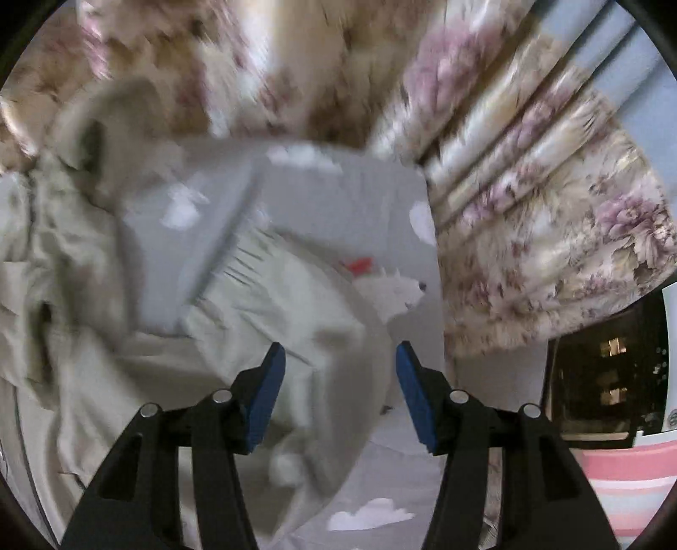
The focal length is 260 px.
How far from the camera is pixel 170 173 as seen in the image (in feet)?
0.73

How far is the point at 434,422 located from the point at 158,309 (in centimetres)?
21.4

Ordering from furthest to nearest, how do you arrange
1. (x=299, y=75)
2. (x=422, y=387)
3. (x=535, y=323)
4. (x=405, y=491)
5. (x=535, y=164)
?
(x=535, y=323) → (x=535, y=164) → (x=299, y=75) → (x=405, y=491) → (x=422, y=387)

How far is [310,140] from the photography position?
0.997ft

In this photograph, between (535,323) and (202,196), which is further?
(535,323)

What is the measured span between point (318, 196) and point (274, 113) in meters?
0.11

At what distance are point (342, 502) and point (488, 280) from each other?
1.716ft

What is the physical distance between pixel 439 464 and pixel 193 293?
0.27 metres

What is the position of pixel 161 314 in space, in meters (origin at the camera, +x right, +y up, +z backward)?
(-0.147, -0.030, -0.181)

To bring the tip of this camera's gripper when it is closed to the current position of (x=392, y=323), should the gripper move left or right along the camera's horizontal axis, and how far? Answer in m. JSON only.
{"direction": "right", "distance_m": 0.047}

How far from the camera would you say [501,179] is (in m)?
0.33

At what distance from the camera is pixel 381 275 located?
23.3cm

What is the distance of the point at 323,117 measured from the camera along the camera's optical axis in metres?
0.30

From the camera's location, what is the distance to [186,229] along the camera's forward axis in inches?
8.19

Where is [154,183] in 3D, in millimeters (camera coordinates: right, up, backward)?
(-197, 102, -215)

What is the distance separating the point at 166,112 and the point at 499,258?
0.67m

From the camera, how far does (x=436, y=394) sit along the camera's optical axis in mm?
76

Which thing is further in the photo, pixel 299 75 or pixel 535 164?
pixel 535 164

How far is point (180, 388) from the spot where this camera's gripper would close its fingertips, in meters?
0.10

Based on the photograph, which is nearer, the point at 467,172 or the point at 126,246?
the point at 126,246

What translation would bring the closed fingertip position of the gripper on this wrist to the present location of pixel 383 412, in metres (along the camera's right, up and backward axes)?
(0.037, -0.075, -0.066)

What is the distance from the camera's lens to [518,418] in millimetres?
59

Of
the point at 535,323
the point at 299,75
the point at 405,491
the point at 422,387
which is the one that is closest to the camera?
the point at 422,387

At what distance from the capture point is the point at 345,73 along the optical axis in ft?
0.85

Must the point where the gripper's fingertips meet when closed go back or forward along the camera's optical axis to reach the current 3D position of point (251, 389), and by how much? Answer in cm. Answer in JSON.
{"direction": "back", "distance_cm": 5.5}

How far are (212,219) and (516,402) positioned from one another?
90.1 cm

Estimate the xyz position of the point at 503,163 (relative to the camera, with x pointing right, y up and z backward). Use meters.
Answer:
(0.236, 0.163, -0.290)
